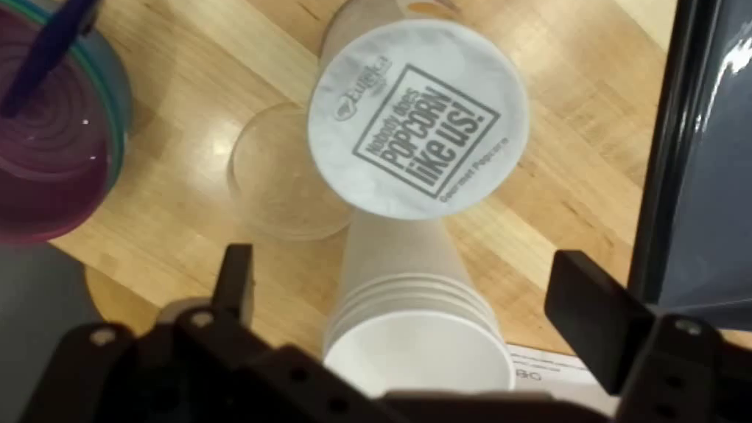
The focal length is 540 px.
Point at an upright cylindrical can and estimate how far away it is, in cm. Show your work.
Pixel: (418, 119)
Edge pixels: (308, 119), (528, 119)
Size in the image = 528 - 308 = 220 px
True size ≈ 7.5 cm
Depth = focal length · true size / size in the image = 540 · 7.5 / 220 = 18.4 cm
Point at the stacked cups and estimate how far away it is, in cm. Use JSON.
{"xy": [418, 355], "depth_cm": 21.7}
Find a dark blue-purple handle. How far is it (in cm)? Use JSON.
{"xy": [53, 45], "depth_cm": 19.5}
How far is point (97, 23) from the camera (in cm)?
27.6
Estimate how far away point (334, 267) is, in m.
0.34
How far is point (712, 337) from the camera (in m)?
0.11
